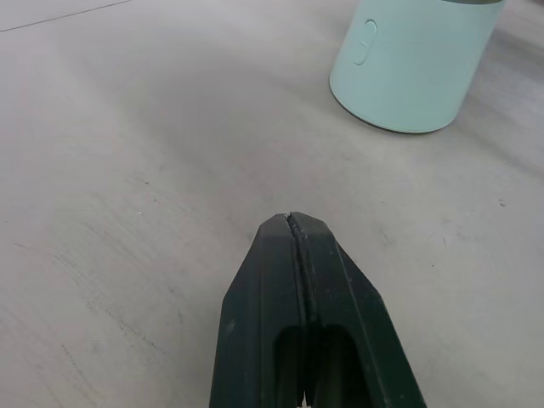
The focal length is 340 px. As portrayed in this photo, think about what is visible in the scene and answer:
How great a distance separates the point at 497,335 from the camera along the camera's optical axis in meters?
0.12

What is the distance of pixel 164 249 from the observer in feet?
0.40

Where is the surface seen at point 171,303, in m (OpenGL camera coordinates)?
(-0.034, -0.033, -0.111)

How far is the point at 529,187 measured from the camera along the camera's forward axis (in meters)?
0.17

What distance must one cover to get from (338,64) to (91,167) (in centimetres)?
13.9

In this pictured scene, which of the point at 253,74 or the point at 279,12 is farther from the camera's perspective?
the point at 279,12

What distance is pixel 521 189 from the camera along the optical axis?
163 millimetres

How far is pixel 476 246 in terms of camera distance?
0.14 metres

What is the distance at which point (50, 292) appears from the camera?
0.11 m

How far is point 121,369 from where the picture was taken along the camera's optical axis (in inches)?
3.83

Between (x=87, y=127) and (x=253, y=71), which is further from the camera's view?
(x=253, y=71)

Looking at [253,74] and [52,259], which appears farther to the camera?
[253,74]

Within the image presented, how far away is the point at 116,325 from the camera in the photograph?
105mm

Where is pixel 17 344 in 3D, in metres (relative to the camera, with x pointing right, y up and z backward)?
(-0.076, -0.042, -0.098)

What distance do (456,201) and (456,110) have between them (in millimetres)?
64

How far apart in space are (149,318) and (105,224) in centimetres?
4.2

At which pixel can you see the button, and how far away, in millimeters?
(367, 42), 163 millimeters

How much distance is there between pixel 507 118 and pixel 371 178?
0.366ft
